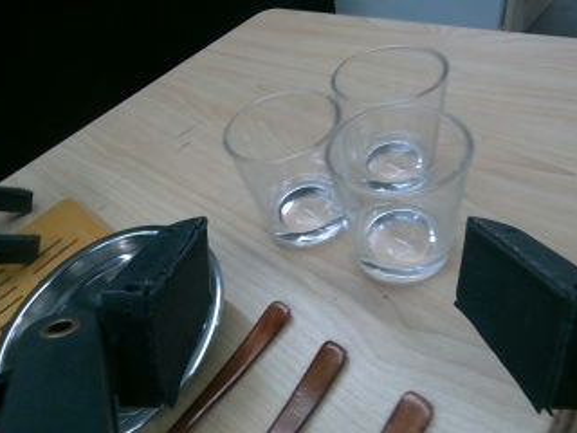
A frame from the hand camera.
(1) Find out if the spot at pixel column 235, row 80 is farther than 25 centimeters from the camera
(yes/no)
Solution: Yes
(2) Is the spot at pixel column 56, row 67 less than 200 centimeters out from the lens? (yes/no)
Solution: Yes
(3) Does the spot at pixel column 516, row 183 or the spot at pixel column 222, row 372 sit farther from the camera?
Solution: The spot at pixel column 516, row 183
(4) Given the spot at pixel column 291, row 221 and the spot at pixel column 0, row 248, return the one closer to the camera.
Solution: The spot at pixel column 291, row 221
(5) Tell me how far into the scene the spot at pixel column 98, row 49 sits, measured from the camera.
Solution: About 118.8 centimeters
